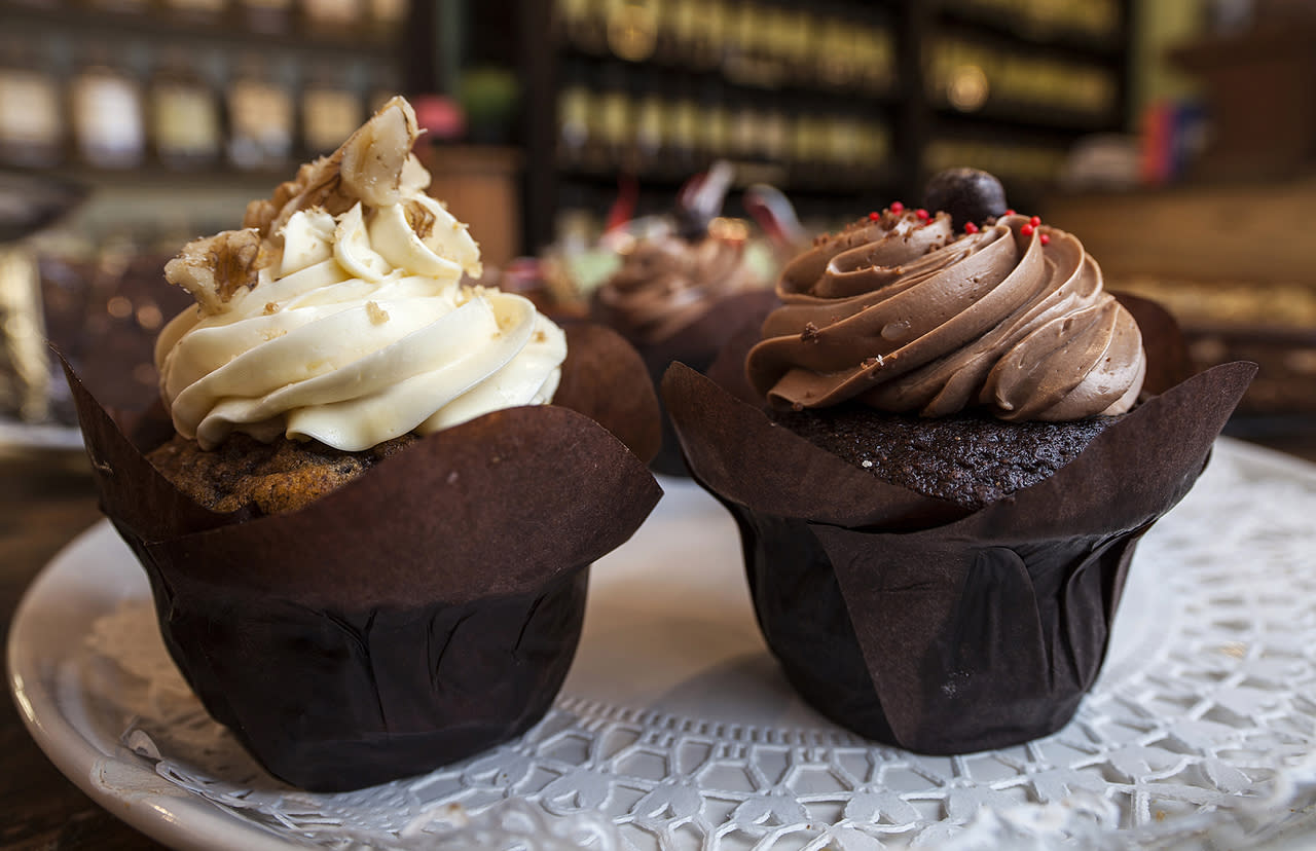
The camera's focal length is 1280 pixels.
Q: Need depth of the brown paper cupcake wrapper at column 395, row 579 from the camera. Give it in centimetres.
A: ~18.5 cm
